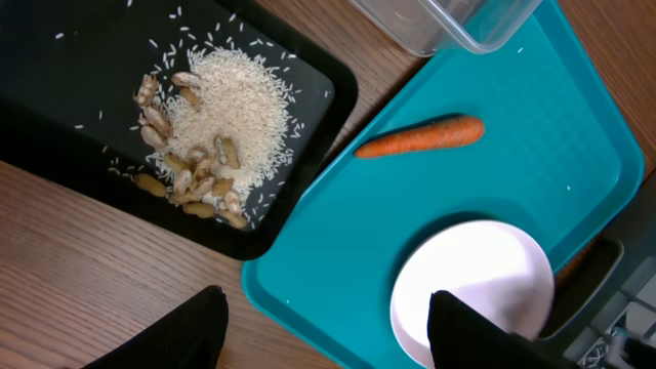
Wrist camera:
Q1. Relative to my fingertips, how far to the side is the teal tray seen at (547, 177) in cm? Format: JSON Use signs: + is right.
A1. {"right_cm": 25.0}

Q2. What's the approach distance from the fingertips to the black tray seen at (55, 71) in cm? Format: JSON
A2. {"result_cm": 19.5}

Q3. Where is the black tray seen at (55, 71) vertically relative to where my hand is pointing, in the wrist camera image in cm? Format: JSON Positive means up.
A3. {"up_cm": 4.0}

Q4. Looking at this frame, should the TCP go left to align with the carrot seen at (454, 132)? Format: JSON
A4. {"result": false}

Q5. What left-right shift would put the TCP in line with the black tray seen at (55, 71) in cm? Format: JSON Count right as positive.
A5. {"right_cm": -21.0}

